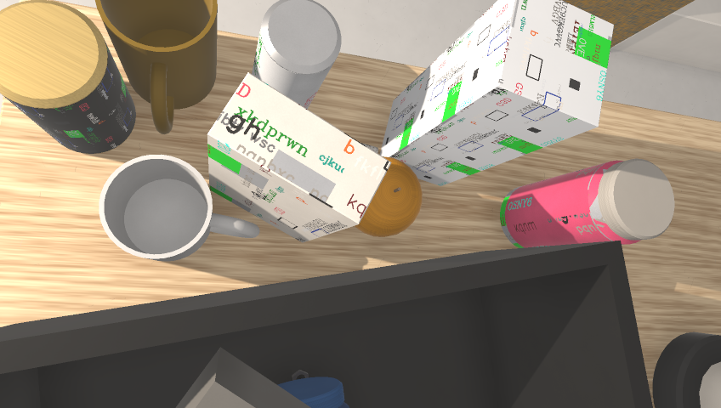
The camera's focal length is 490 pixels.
The straight-line distance between the box located at column 290, row 164 and point column 433, row 354 is 10.7 inches.
Seen from the camera, the mug located at column 162, row 209 lies at a depth of 15.6 inches.
Relative to the camera, the jar located at column 590, row 206 sits at a depth of 14.5 inches.
The box located at column 290, row 164 sits 10.1 inches from the camera.
As far as I can tell, point column 398, row 171 is 15.7 inches from the camera.
In camera coordinates, point column 221, row 337 has a depth of 15.7 inches.
The mug located at column 162, row 209 and point column 171, row 111 are 3.1 inches apart.
